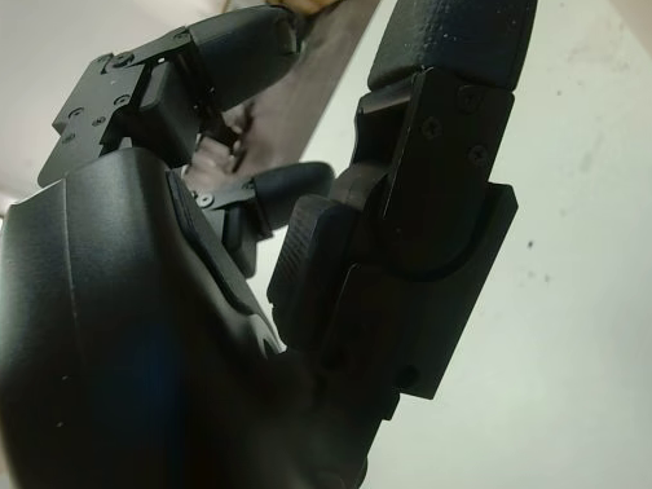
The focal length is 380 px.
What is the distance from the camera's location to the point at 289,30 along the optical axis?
4.75 inches

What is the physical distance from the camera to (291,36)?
0.122m

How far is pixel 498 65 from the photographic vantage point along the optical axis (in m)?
0.070

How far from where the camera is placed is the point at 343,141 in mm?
510

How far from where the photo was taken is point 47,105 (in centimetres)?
305.9

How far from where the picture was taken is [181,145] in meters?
0.100
